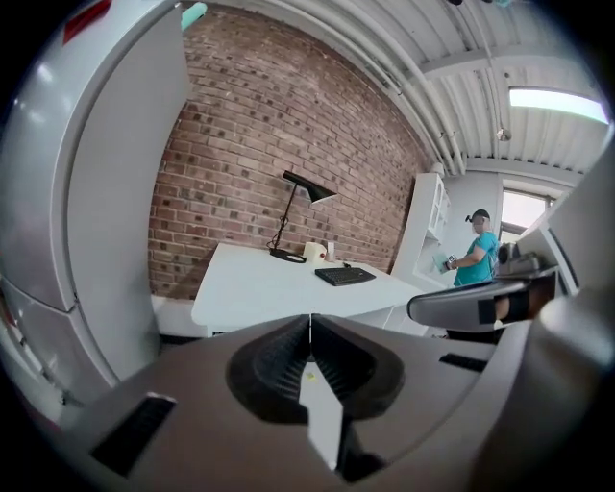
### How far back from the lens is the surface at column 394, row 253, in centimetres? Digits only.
158.0

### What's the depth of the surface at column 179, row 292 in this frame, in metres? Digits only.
0.641

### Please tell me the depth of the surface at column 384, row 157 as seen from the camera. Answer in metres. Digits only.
1.124

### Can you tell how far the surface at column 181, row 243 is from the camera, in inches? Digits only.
23.8

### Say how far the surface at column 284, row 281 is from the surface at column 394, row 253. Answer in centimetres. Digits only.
154.8

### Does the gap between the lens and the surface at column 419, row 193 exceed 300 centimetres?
no

